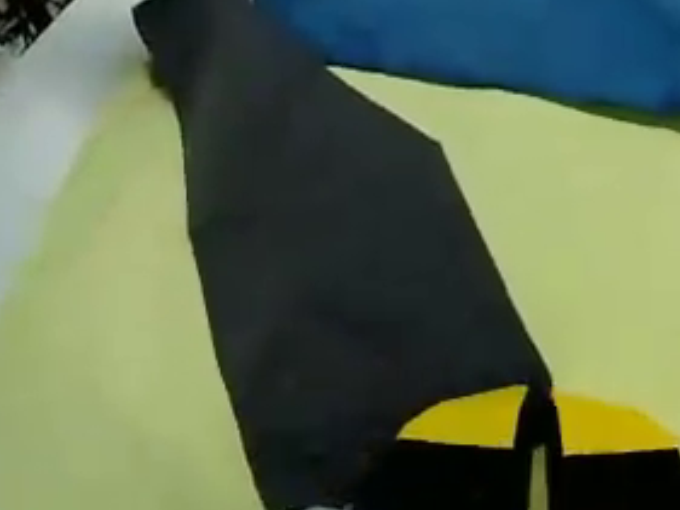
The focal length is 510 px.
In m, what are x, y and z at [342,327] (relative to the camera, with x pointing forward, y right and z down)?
(0.147, 0.000, 0.021)

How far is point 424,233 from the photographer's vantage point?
153mm

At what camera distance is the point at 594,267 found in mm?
129

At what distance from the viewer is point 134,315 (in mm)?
187

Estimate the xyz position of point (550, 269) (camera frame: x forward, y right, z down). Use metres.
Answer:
(0.134, 0.058, 0.005)

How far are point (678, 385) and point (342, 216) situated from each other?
0.365ft

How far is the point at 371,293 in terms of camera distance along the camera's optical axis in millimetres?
149

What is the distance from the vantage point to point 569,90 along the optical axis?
15.8 centimetres

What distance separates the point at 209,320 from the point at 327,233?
52 millimetres

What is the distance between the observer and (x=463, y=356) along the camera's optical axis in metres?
0.131

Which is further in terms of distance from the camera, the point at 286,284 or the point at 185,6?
the point at 185,6

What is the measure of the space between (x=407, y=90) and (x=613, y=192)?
90 millimetres

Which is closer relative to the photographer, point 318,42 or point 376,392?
point 376,392

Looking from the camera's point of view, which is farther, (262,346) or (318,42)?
(318,42)

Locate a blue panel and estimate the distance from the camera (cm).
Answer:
(548, 15), 17.7 cm

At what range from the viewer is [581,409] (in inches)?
3.75

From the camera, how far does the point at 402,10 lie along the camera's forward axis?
0.207 meters

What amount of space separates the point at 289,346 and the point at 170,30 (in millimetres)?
189
